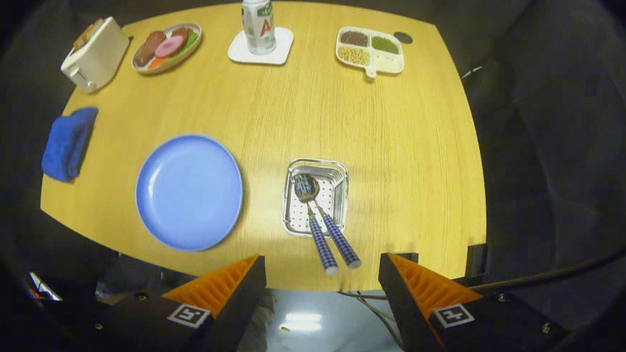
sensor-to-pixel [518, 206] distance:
42.2 cm.
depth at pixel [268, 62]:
41.9 cm.
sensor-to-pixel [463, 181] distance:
39.1 cm.
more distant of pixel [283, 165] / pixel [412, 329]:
Pixel [283, 165].
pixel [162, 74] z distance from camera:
41.0 cm.
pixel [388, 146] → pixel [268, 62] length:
30.5 cm.
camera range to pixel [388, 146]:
39.6 cm.
